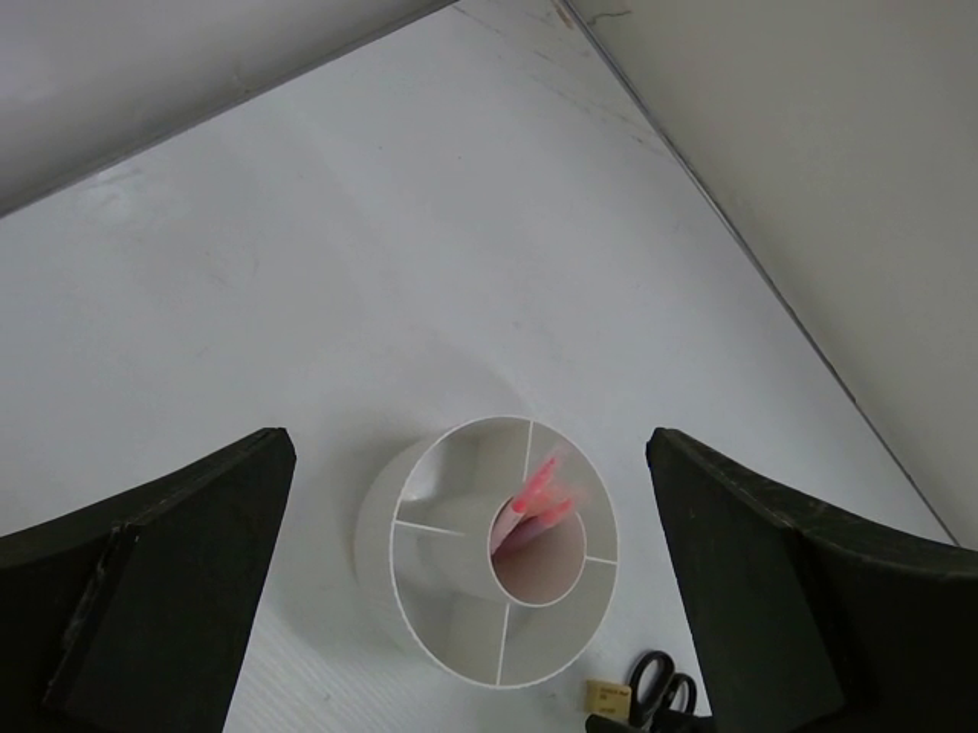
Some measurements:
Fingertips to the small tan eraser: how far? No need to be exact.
The small tan eraser sits 37 cm from the gripper's fingertips.

